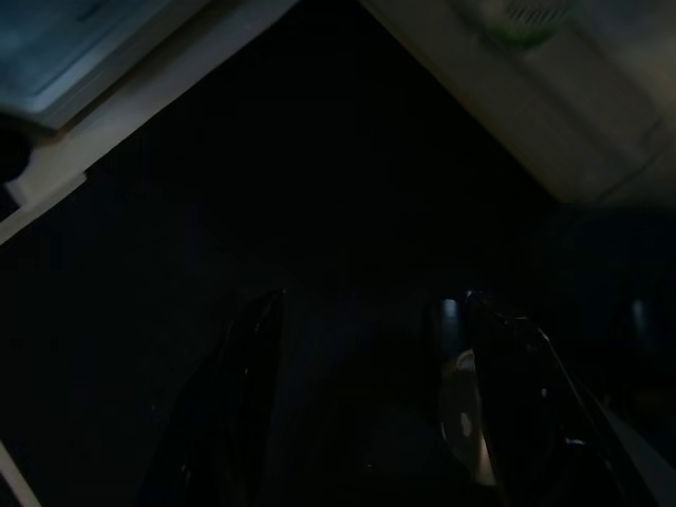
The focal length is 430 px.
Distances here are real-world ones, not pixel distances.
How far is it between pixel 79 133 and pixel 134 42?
0.568ft

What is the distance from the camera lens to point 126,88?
0.649m

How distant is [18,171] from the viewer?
667 millimetres

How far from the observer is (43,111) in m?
0.589

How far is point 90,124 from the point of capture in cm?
65.6

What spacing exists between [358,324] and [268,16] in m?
0.470

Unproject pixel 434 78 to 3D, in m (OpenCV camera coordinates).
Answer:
(0.134, -0.249, 0.611)

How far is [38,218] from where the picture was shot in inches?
26.12

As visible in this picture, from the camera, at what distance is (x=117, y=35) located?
57.0 centimetres

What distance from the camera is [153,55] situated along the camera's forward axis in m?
0.639

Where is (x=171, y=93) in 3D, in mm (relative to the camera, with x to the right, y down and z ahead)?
(-254, -241, 645)

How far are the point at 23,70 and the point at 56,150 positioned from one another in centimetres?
13.9

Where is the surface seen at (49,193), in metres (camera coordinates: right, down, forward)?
(-0.450, -0.092, 0.663)

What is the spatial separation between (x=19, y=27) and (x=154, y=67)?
0.174m

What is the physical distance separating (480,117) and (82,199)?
0.590m

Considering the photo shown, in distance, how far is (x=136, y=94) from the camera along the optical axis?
2.131ft

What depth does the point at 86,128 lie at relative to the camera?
657mm

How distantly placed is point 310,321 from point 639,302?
0.448 meters
